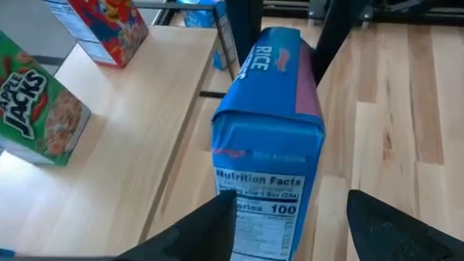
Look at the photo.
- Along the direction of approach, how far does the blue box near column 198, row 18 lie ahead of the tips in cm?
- 39.8 cm
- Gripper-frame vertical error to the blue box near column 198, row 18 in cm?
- 10.9 cm up
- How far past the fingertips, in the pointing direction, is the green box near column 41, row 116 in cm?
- 16.3 cm
